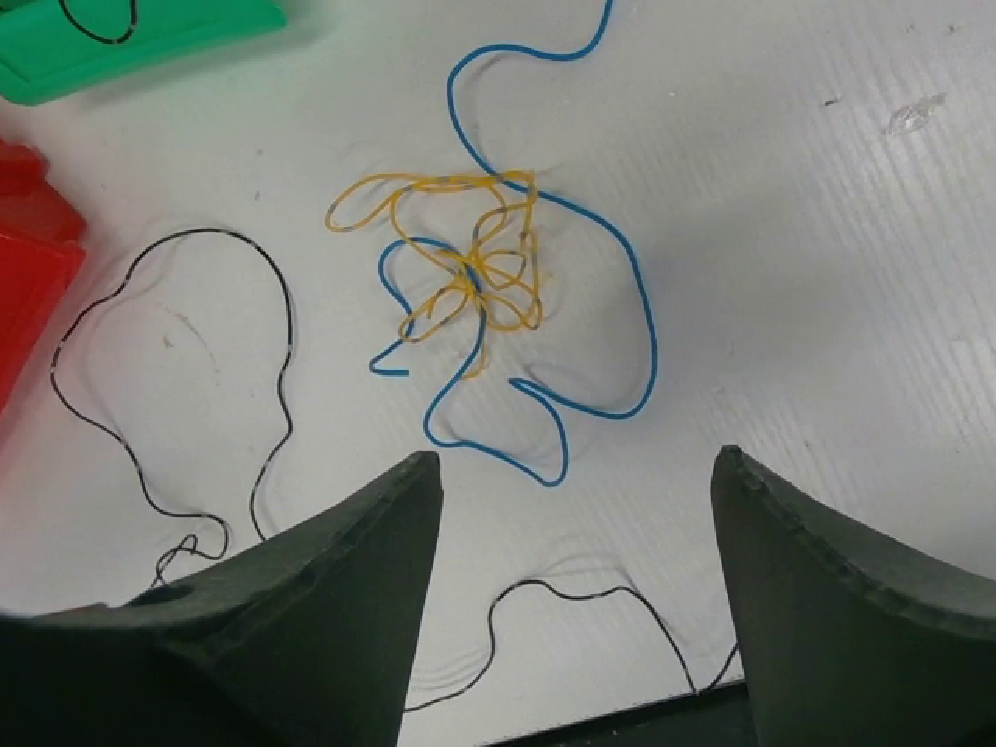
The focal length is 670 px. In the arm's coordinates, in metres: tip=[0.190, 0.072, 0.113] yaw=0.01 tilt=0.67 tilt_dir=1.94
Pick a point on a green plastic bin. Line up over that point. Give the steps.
Green plastic bin: at (19, 47)
Spot straight below the gripper: (653, 360)
Offset right in the picture ≈ -0.211 m
Offset up in the picture ≈ 0.107 m
Picture right, in the arm's axes = (cos(yaw), sin(yaw)) = (cos(0.01), sin(0.01)) = (1.000, 0.010)
Picture up, in the arm's axes = (-sin(yaw), cos(yaw)) = (-0.010, 1.000)
Move = offset right · picture right + offset up · picture up = -0.211 · (1.000, 0.010) + 0.107 · (-0.010, 1.000) = (-0.212, 0.105) m
Goal = tip + move = (0.190, 0.072) + (-0.212, 0.105) = (-0.022, 0.177) m
Distance to move = √((-0.212)² + 0.105²) = 0.237 m
Lined up already (within 0.02 m)? 0.237 ≥ 0.02, so no
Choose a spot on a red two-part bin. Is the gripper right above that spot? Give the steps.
Red two-part bin: at (0, 224)
Spot straight below the gripper: (653, 360)
Offset right in the picture ≈ -0.237 m
Offset up in the picture ≈ 0.049 m
Picture right, in the arm's axes = (cos(yaw), sin(yaw)) = (cos(0.01), sin(0.01)) = (1.000, 0.010)
Picture up, in the arm's axes = (-sin(yaw), cos(yaw)) = (-0.010, 1.000)
Move = offset right · picture right + offset up · picture up = -0.237 · (1.000, 0.010) + 0.049 · (-0.010, 1.000) = (-0.237, 0.047) m
Goal = tip + move = (0.190, 0.072) + (-0.237, 0.047) = (-0.047, 0.119) m
Distance to move = √((-0.237)² + 0.047²) = 0.242 m
Lined up (within 0.02 m)? 0.242 ≥ 0.02, so no
